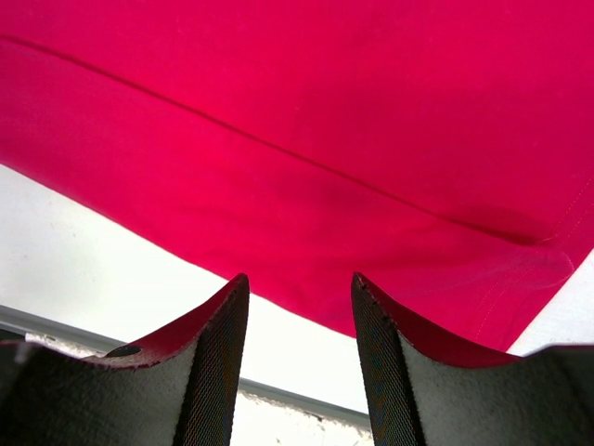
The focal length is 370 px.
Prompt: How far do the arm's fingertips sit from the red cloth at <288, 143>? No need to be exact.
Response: approximately 10 centimetres

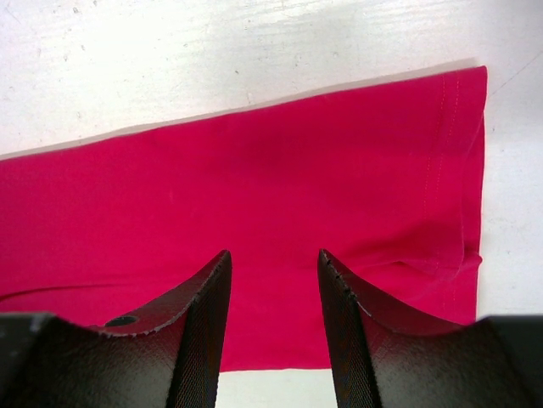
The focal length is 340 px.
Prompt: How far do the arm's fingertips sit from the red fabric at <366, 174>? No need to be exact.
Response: approximately 10 centimetres

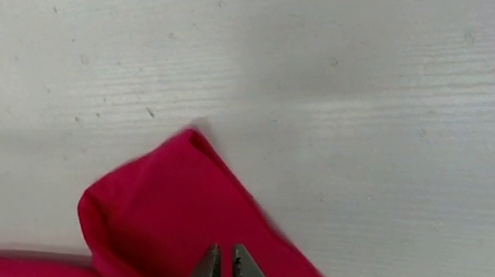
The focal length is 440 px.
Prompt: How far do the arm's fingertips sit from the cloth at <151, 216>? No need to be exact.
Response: approximately 11 centimetres

